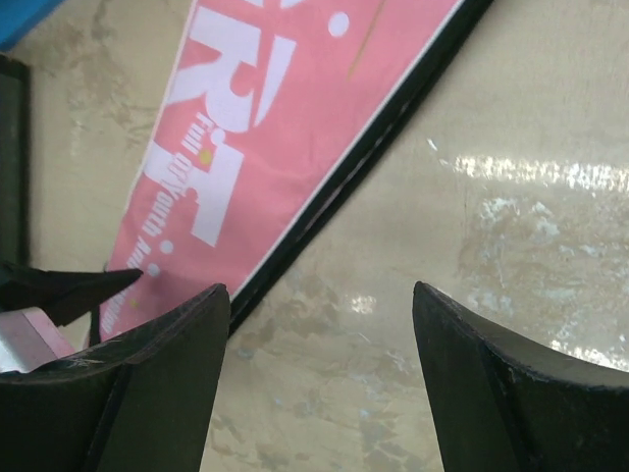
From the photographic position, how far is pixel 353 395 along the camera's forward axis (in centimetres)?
30.1

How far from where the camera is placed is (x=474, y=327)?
0.097m

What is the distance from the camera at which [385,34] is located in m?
0.259

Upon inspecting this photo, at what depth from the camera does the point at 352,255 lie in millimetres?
295

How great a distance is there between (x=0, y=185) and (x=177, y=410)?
45.7cm

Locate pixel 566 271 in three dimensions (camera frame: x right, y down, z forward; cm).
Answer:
(15.1, 2.1, 23.5)

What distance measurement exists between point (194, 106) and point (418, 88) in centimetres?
17.5

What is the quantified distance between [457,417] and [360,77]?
229 mm

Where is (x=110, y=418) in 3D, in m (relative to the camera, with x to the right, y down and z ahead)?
(-0.034, 0.031, 0.067)

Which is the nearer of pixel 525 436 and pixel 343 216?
pixel 525 436

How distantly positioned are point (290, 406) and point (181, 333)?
0.255 meters

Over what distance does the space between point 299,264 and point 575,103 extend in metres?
0.210

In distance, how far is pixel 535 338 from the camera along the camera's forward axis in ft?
0.802

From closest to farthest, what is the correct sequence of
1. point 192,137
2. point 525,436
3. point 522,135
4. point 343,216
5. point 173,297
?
point 525,436 → point 522,135 → point 343,216 → point 192,137 → point 173,297

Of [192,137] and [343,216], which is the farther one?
[192,137]

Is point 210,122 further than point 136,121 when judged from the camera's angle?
No

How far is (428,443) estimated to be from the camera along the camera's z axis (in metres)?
0.278

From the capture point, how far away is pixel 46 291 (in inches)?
9.78

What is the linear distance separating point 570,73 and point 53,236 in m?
0.499

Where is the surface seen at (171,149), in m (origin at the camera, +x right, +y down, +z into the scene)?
(-0.115, -0.070, 0.327)

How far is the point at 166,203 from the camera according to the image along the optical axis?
0.338 m

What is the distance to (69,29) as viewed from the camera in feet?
1.366

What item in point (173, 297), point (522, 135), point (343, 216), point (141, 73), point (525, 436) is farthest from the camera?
point (141, 73)
